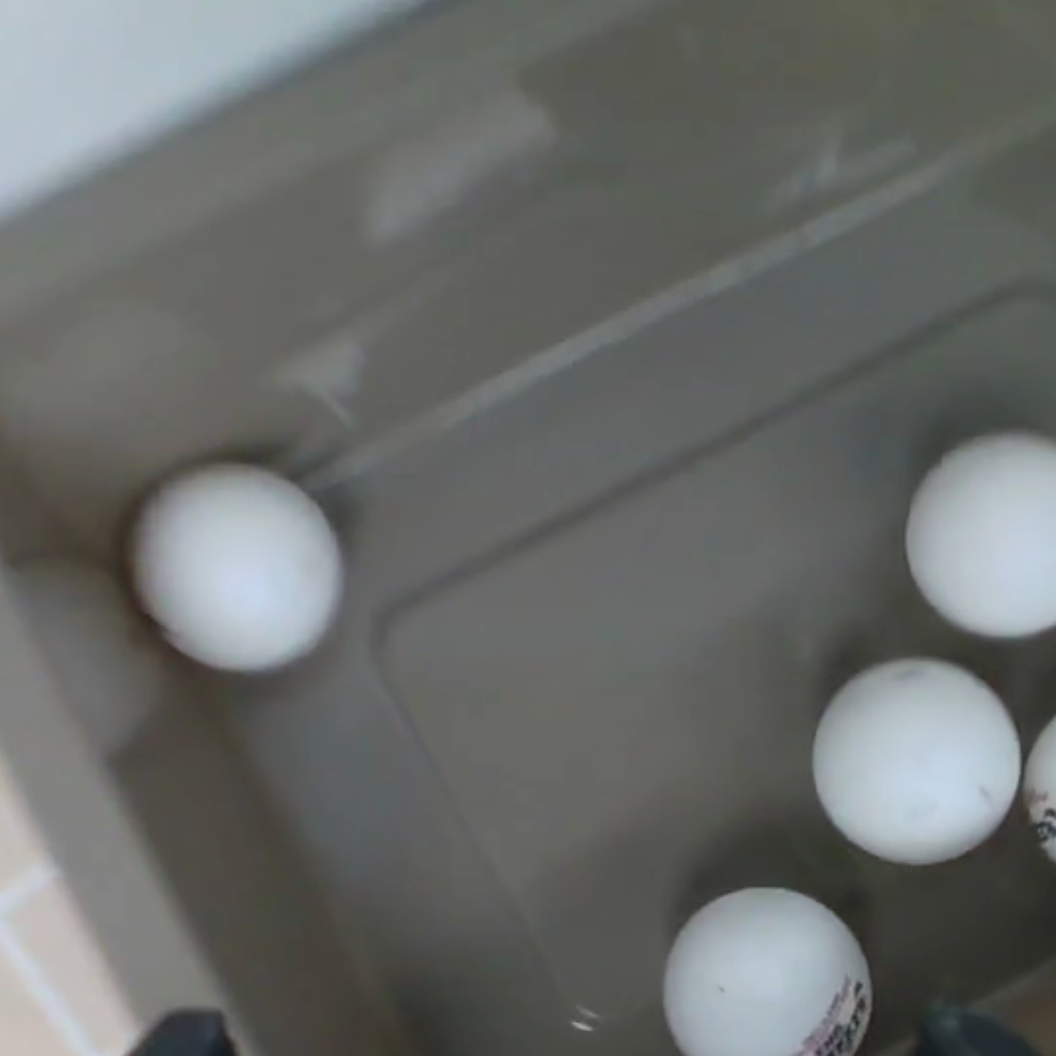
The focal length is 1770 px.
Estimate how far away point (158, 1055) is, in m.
0.106
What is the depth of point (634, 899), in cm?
36.5
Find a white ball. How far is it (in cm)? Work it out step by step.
Location: (913, 738)
Endpoints: (813, 762), (1019, 762)
Size in the image = 1019 - 813 = 206 px
Physical size ~ 3.9 cm
Distance from the camera = focal length * physical size / size in the image = 1770 * 3.9 / 206 = 33.5 cm
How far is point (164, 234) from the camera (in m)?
0.283
